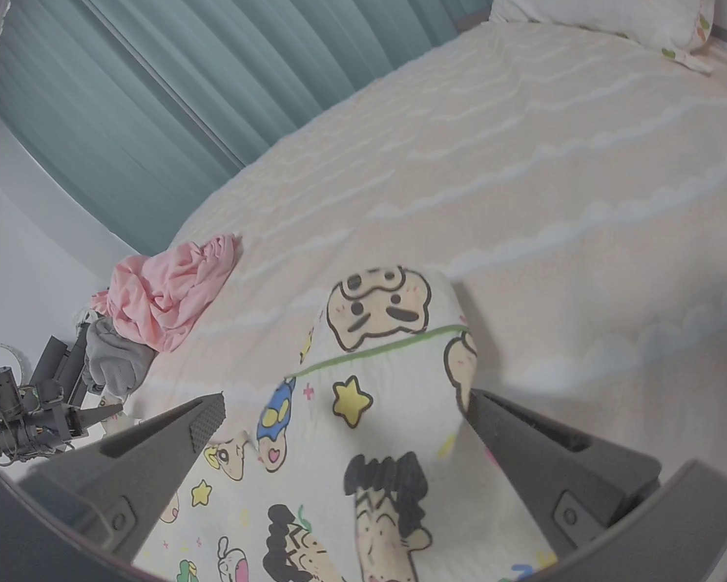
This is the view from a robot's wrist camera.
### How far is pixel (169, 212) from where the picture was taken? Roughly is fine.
149 cm

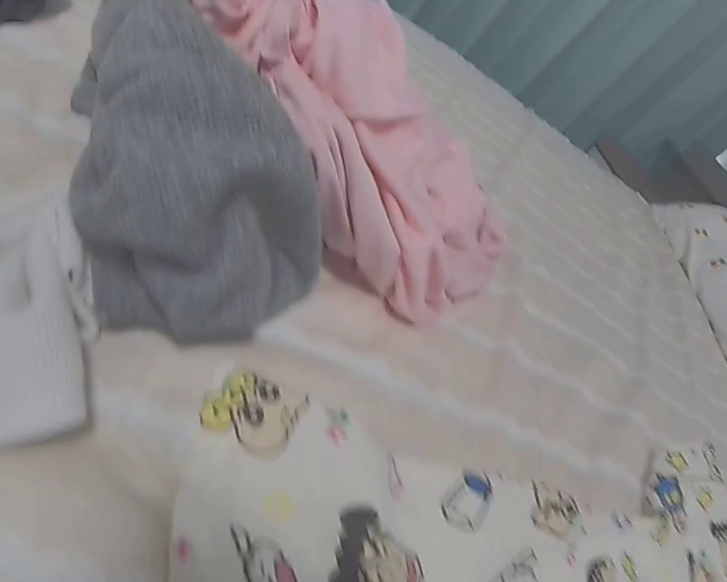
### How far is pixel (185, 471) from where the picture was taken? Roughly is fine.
19 cm

